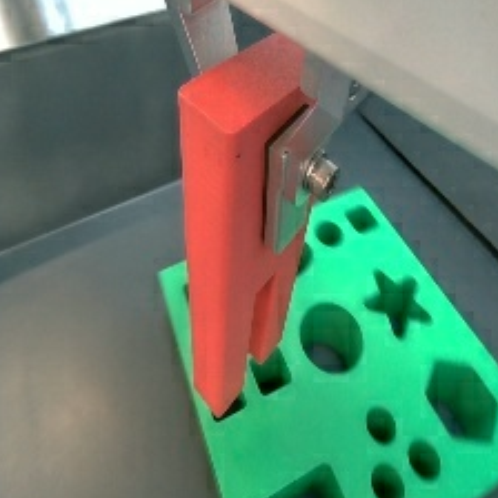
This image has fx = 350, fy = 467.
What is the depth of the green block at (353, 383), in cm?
27.5
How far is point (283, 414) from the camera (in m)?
0.255
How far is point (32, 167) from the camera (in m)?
0.379
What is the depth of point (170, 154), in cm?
43.9
